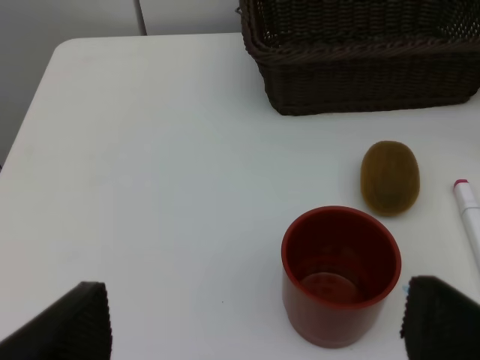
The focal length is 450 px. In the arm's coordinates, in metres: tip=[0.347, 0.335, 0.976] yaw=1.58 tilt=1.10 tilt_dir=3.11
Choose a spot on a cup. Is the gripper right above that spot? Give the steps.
Cup: pixel (341, 274)
Where the gripper would land: below the picture
Error right in the picture: about 0.099 m
Error up in the picture: about 0.136 m
Picture right, in the arm's axes = (cos(yaw), sin(yaw)) = (cos(1.58), sin(1.58)) = (-0.009, 1.000)
Picture up, in the arm's axes = (-sin(yaw), cos(yaw)) = (-1.000, -0.009)
Move = error right * picture right + error up * picture up = 0.099 * (-0.009, 1.000) + 0.136 * (-1.000, -0.009) = (-0.137, 0.098) m
New position = tip + move = (0.347, 0.335) + (-0.137, 0.098) = (0.210, 0.433) m
Distance to move = sqrt((-0.137)^2 + 0.098^2) = 0.168 m
Lined up (within 0.02 m)? 0.168 >= 0.02, so no
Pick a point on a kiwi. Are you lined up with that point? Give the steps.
Kiwi: pixel (389, 178)
Where the gripper would land: below the picture
Error right in the picture: about 0.153 m
Error up in the picture: about 0.226 m
Picture right, in the arm's axes = (cos(yaw), sin(yaw)) = (cos(1.58), sin(1.58)) = (-0.009, 1.000)
Picture up, in the arm's axes = (-sin(yaw), cos(yaw)) = (-1.000, -0.009)
Move = error right * picture right + error up * picture up = 0.153 * (-0.009, 1.000) + 0.226 * (-1.000, -0.009) = (-0.227, 0.151) m
New position = tip + move = (0.347, 0.335) + (-0.227, 0.151) = (0.120, 0.486) m
Distance to move = sqrt((-0.227)^2 + 0.151^2) = 0.273 m
Lined up (within 0.02 m)? 0.273 >= 0.02, so no
